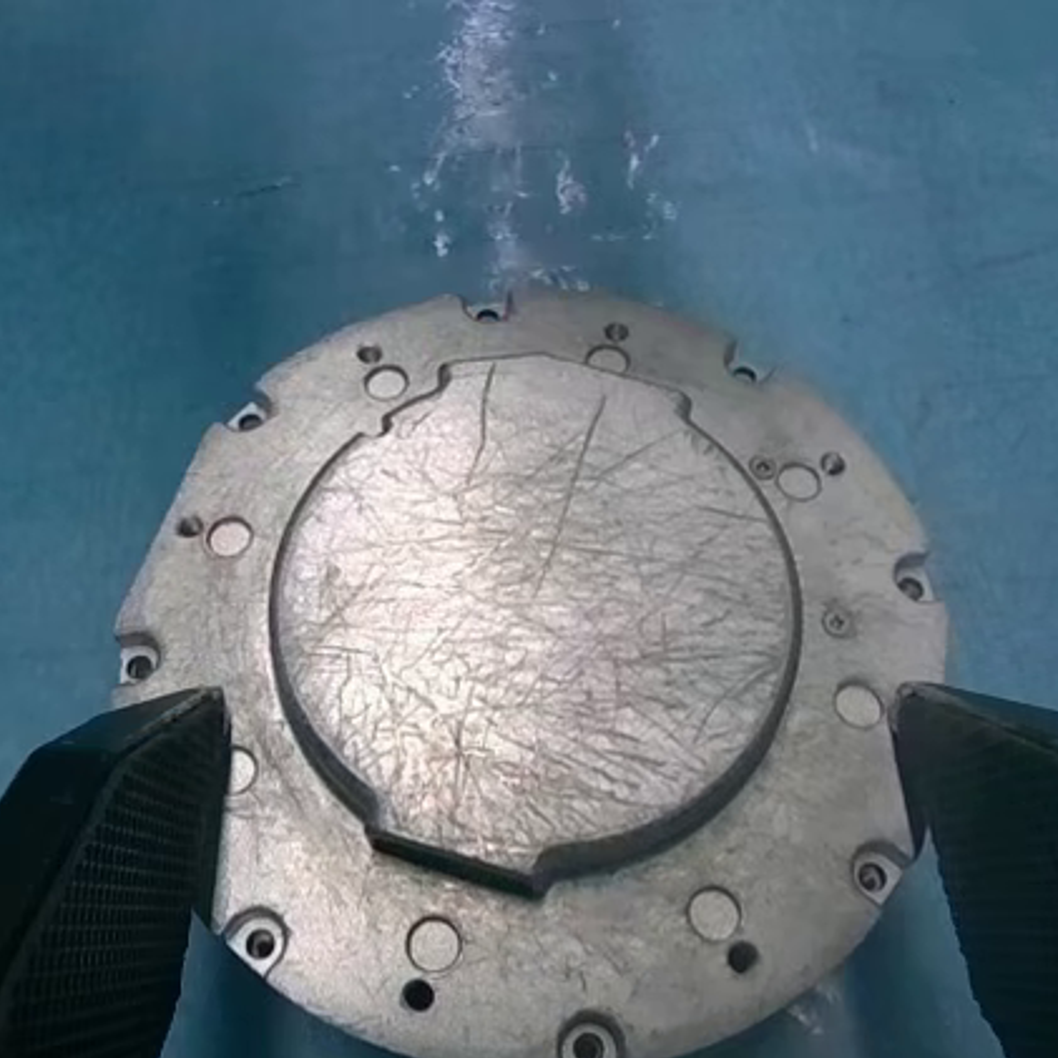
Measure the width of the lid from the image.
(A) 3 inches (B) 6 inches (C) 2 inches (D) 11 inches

(A) 3 inches

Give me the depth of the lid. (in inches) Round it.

4 inches.

